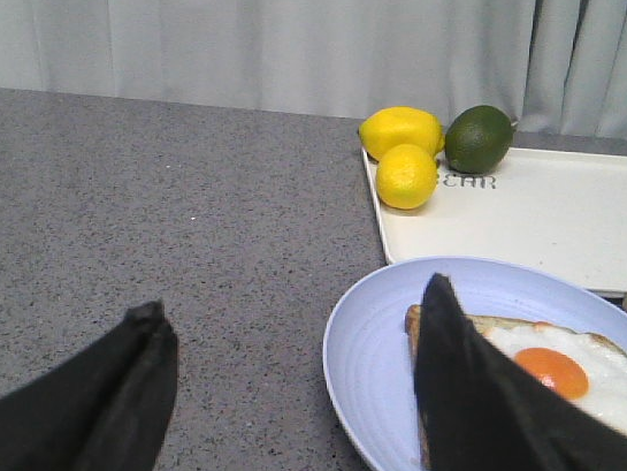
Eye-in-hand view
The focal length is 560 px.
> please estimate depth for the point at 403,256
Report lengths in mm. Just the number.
479
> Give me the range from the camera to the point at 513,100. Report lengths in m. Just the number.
0.727
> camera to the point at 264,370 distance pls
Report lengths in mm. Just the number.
358
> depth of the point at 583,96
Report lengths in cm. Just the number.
73.1
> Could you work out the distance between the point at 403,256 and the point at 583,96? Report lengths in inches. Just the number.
16.5
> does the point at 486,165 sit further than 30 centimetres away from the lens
Yes.
